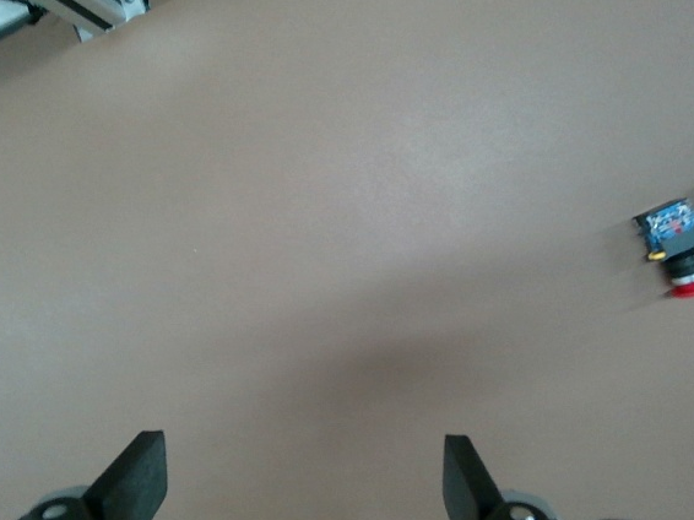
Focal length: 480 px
Query: So how far away from us is pixel (327,15) in this picture?
Result: About 0.445 m.
Query: So how far away from us is pixel (611,82) in this picture?
Result: About 0.415 m.
Query: So how far away from us is pixel (302,85) in this picture?
Result: About 0.453 m.
